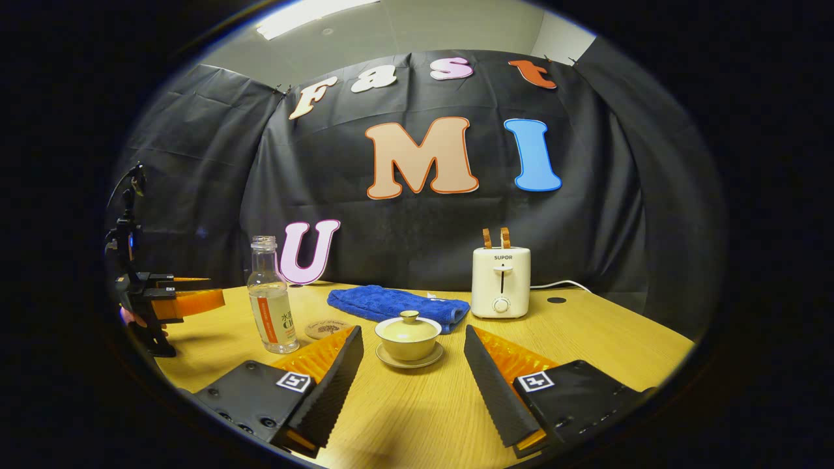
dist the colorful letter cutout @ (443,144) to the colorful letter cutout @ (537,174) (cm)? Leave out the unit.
33.8
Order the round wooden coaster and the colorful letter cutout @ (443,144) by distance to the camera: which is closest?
round wooden coaster
